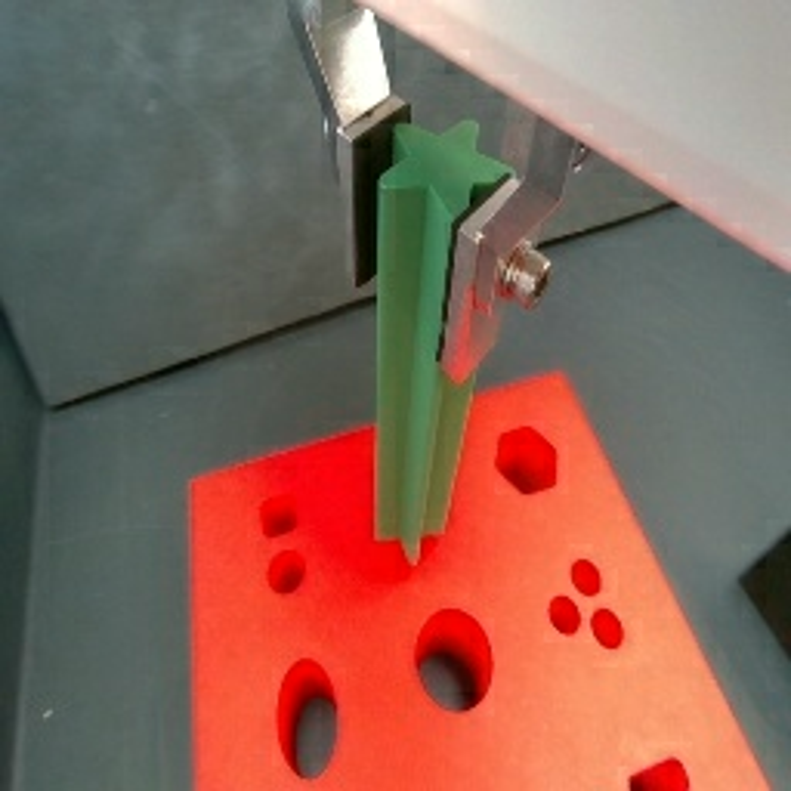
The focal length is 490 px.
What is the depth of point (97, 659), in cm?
27.2
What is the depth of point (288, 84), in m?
0.367
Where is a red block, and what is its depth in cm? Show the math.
Position in the image: (579, 653)
Endpoints: (193, 582), (665, 582)
Span in pixels = 665 − 193 = 472 px
Real span ≈ 23.8 cm
Depth = focal length × real span ÷ span in pixels = 490 × 23.8 ÷ 472 = 24.7 cm
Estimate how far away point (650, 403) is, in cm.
35.9
